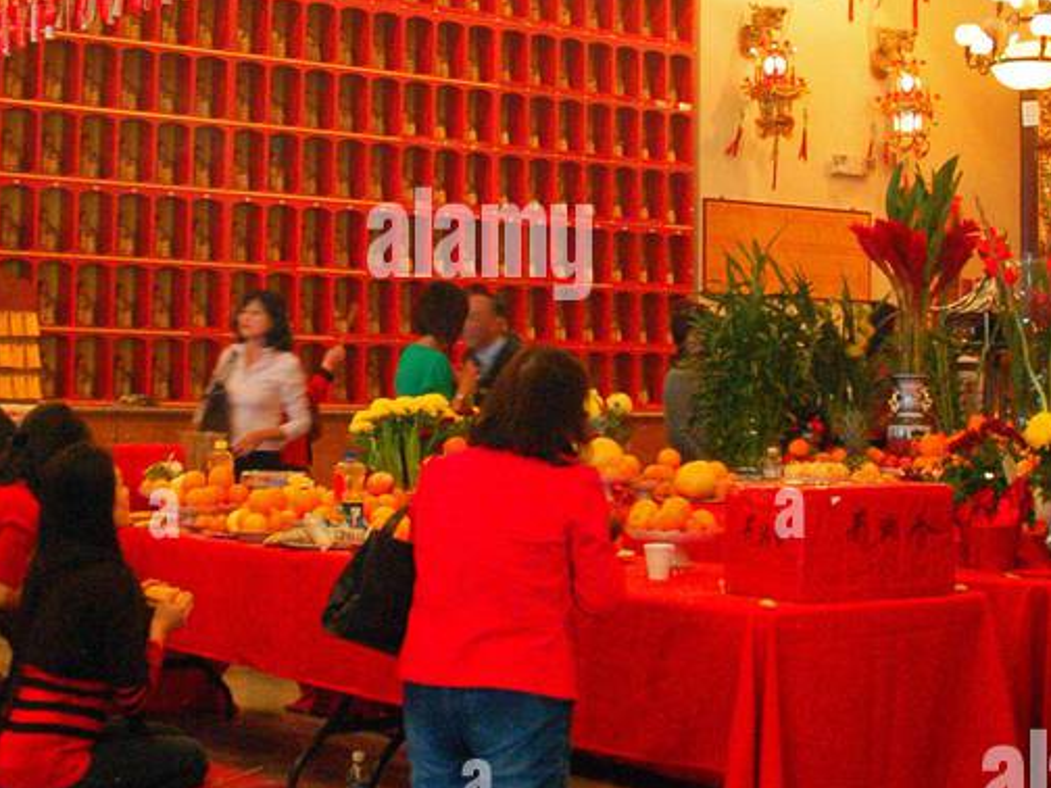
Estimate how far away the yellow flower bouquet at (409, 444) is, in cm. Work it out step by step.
Opposite edges: (444, 398), (369, 475)
Real size: about 30.9 cm
Size in pixels = sqrt((444 - 369)^2 + (475 - 398)^2) = 107 px
Focal length: about 1940 px
Depth = focal length * real size / size in pixels = 1940 * 30.9 / 107 = 560.2 cm
